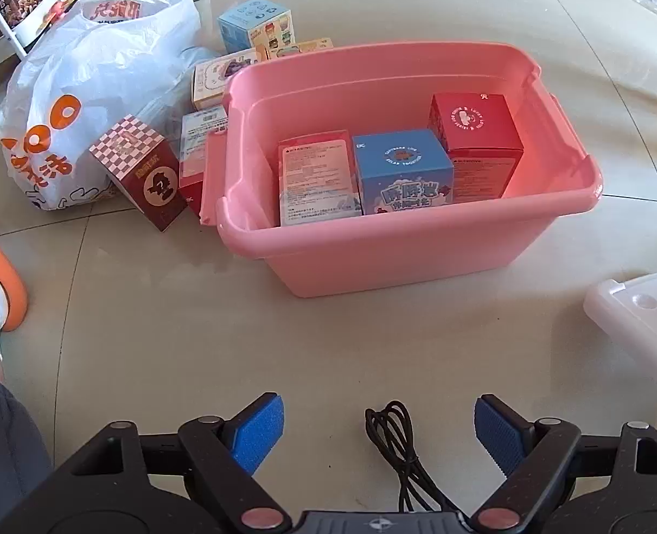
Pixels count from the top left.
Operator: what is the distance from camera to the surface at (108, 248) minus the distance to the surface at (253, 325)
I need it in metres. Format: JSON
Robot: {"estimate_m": 0.060}
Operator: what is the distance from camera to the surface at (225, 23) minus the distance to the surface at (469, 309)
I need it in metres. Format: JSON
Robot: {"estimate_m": 0.105}
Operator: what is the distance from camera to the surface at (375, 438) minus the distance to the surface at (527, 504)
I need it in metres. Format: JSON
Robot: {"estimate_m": 0.276}
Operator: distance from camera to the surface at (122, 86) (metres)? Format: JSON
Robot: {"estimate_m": 0.381}
